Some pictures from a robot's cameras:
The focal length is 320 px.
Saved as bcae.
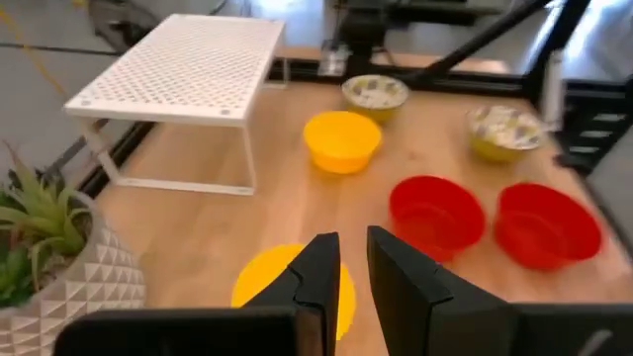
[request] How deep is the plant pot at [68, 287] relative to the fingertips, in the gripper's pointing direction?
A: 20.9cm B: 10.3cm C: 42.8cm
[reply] B: 10.3cm
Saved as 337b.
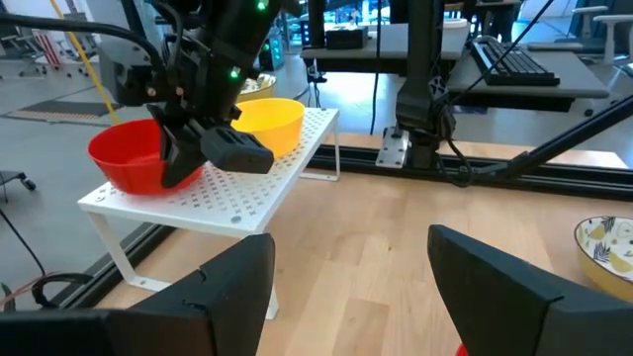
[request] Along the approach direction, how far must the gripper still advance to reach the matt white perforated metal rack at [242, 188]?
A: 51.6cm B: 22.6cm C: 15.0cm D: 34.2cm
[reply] B: 22.6cm
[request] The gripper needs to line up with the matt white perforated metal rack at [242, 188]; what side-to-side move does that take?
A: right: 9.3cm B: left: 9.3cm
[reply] B: left: 9.3cm
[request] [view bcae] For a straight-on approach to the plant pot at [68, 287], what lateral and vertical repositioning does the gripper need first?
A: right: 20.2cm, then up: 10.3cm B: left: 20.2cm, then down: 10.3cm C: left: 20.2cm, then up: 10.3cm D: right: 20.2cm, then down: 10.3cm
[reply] B: left: 20.2cm, then down: 10.3cm
